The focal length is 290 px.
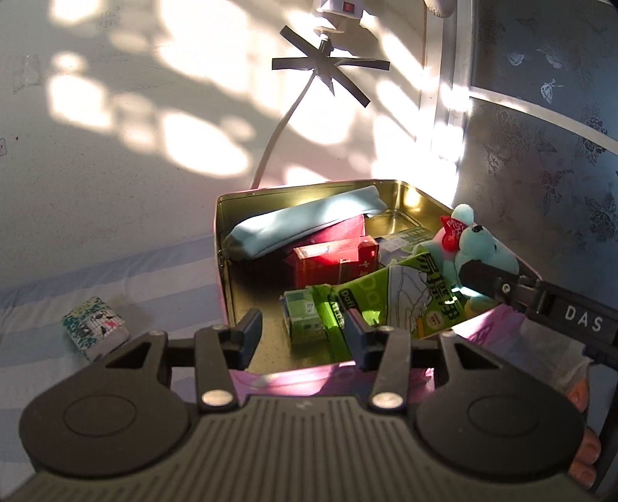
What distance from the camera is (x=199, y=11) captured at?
262 millimetres

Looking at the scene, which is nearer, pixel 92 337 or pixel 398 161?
pixel 92 337

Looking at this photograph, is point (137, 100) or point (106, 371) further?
point (137, 100)

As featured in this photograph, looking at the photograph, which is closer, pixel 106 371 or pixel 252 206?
pixel 106 371

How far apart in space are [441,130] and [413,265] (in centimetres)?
43.9

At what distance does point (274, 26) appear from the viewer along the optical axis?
0.321 metres

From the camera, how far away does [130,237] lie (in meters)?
0.375

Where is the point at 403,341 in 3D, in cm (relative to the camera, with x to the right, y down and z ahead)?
(3.3, 3.1, 8.8)

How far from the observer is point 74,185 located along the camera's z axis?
0.293m

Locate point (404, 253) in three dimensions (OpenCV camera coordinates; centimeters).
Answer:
(12.2, 0.6, 33.3)

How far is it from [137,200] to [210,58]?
0.727 ft

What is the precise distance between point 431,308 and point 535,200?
400 millimetres

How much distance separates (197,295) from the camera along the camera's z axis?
12.24 inches

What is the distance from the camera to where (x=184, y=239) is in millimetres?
425

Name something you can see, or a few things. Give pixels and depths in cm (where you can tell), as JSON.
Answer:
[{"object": "tin", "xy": [257, 281], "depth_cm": 32.5}, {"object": "wall", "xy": [116, 173], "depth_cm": 32.1}, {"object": "cable", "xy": [278, 131]}, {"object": "green packet", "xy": [405, 297], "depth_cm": 23.1}, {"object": "patterned pack", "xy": [94, 328], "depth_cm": 21.9}, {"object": "green box", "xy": [303, 320], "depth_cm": 24.0}]

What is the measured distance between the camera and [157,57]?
0.893 feet

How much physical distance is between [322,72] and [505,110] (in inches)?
14.15

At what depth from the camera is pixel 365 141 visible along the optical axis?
50.9 cm
